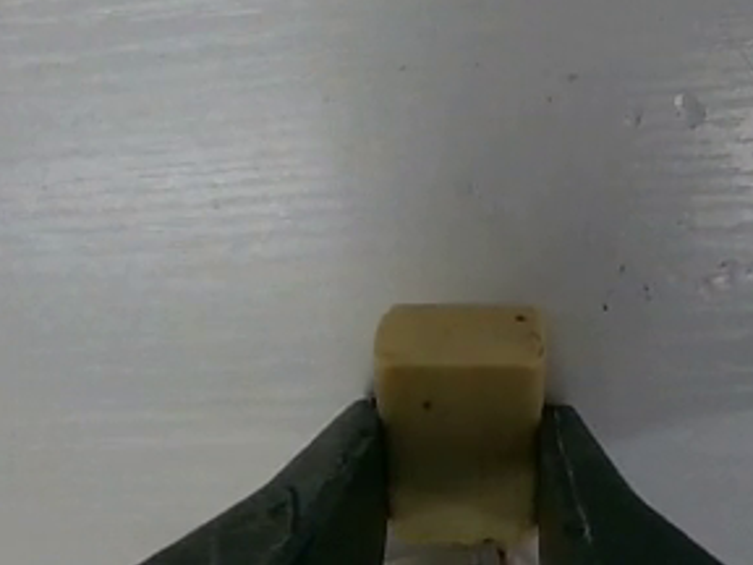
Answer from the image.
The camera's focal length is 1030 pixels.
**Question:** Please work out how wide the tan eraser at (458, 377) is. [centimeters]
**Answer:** About 2.0 centimeters, judging by the image.

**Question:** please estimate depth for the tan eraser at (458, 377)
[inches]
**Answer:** Maybe 5.1 inches.

